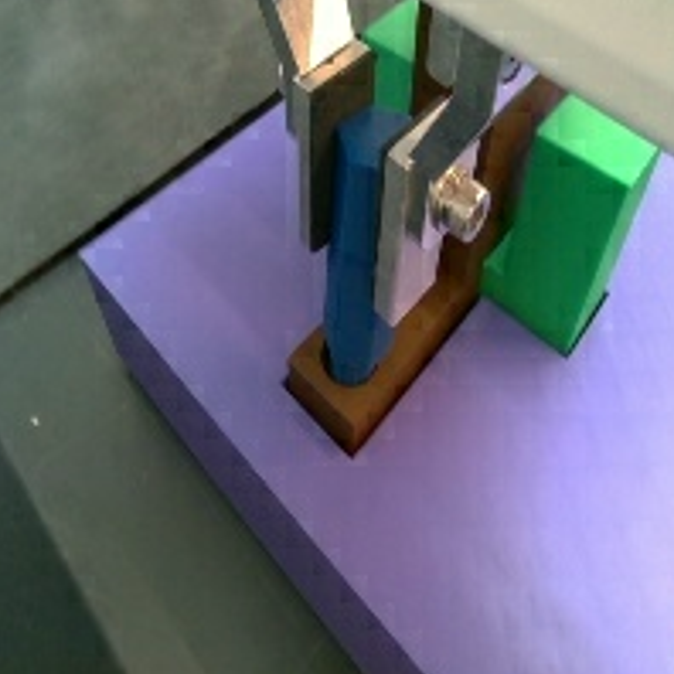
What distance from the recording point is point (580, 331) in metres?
0.19

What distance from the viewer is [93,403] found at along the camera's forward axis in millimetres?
246

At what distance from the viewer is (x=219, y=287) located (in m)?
0.21

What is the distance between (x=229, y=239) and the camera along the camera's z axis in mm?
221

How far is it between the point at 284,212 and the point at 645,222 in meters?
0.15

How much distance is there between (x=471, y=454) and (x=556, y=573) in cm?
3.6

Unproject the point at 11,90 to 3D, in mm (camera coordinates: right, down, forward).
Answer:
(-171, -97, 279)

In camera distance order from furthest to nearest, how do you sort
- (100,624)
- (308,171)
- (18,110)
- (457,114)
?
(18,110) → (100,624) → (308,171) → (457,114)

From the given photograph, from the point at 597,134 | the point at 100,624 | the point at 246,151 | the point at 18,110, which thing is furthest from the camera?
the point at 18,110

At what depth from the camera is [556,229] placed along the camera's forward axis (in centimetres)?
17.0

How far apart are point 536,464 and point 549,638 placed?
4.1 cm

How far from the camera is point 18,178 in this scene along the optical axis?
28.0 cm

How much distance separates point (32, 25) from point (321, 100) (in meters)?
0.24

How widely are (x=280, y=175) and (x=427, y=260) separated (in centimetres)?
12.1

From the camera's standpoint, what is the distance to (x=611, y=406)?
178 mm

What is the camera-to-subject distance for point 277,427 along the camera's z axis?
17.6cm

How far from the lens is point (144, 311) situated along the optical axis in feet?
0.66

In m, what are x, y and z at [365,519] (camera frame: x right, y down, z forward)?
(0.009, 0.041, 0.159)

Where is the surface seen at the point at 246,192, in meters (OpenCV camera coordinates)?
(-0.040, -0.048, 0.237)

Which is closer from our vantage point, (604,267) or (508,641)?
(508,641)

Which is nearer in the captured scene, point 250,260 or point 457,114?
point 457,114

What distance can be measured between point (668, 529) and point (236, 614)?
146 millimetres

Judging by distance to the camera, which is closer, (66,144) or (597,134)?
(597,134)
